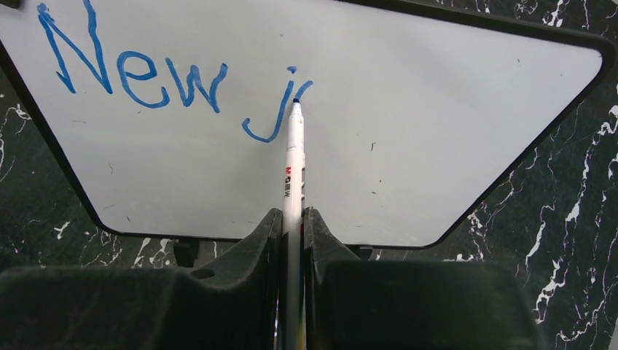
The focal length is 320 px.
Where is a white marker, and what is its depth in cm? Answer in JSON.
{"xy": [292, 295], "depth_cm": 11.2}
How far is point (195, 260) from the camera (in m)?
0.286
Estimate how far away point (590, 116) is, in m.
0.404
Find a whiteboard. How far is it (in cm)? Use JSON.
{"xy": [434, 95], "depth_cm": 16.7}
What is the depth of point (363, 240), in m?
0.286
